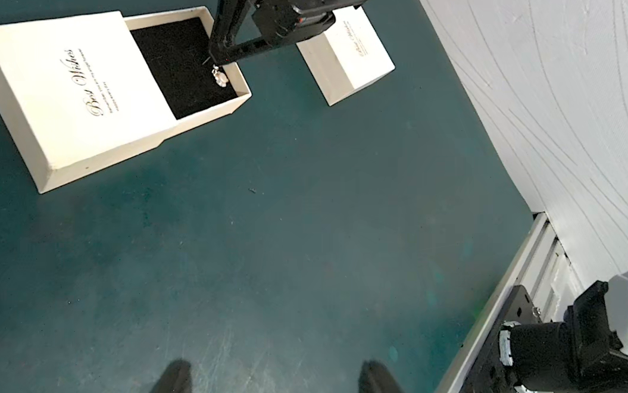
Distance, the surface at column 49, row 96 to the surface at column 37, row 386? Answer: 0.133 metres.
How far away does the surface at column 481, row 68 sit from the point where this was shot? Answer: 0.665 metres.
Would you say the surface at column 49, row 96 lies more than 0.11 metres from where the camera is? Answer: Yep.
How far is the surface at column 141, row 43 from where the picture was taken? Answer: 0.251 metres.
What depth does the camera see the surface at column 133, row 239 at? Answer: 0.235 metres.
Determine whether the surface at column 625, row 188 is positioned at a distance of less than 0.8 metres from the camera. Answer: Yep.
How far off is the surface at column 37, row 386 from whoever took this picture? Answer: 0.188 metres.
